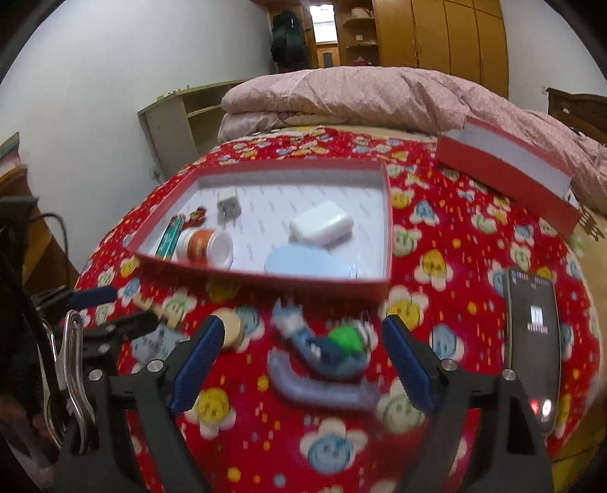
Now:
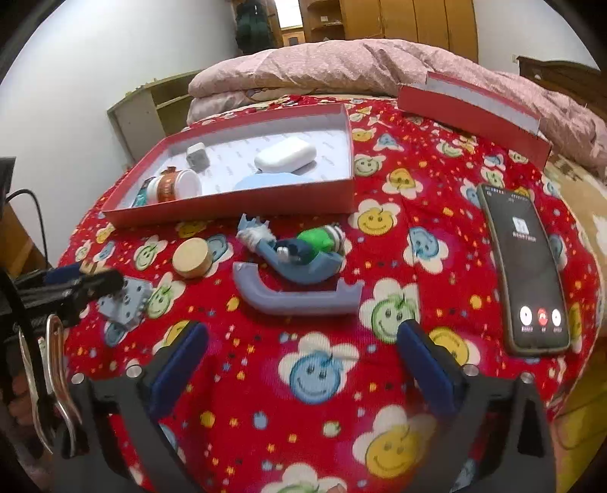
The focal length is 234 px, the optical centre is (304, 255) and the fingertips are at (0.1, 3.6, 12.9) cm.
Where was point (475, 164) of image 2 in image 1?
[506, 241]
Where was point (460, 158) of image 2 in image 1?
[493, 235]
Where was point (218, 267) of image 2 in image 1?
[250, 343]
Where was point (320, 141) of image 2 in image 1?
[356, 203]
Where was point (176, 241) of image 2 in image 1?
[206, 303]
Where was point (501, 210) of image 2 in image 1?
[522, 299]
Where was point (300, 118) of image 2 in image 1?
[337, 171]
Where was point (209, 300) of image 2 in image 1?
[240, 376]
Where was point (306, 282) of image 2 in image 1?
[332, 375]
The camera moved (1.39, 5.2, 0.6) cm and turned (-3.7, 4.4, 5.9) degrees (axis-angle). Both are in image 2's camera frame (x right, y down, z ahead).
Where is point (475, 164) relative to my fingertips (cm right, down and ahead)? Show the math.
In image 1: (506, 241)
Lens distortion: too large to triangulate
Depth ≈ 19.5 cm
Right of the camera ≈ 19.3 cm
Down from the camera ≈ -10.2 cm
From the fingertips = (right, down, depth) - fingertips = (19.3, -10.2, 19.5) - (0.1, 3.6, 12.9) = (19.2, -13.8, 6.6) cm
Between the fingers? no
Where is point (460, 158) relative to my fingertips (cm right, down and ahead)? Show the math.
In image 1: (493, 235)
Lens distortion: too large to triangulate
Depth ≈ 20.2 cm
Right of the camera ≈ 17.5 cm
Down from the camera ≈ -10.8 cm
From the fingertips = (right, down, depth) - fingertips = (17.5, -10.8, 20.2) - (0.1, 3.6, 12.9) = (17.4, -14.4, 7.3) cm
Between the fingers? no
